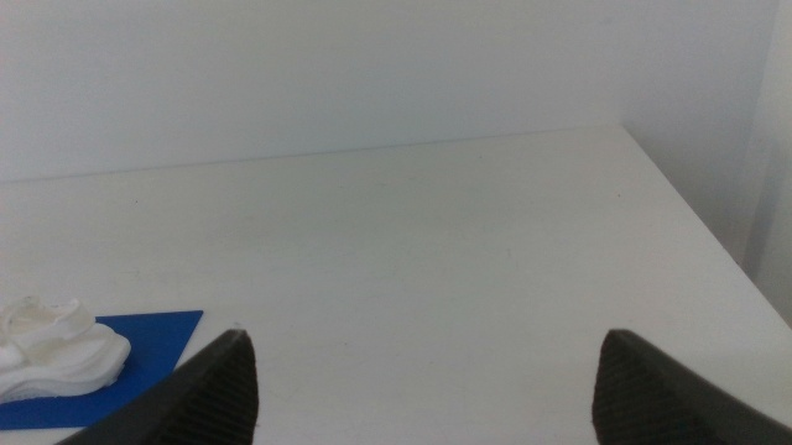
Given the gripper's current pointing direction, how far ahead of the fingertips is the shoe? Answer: 19.9 cm
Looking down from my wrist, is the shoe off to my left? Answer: yes
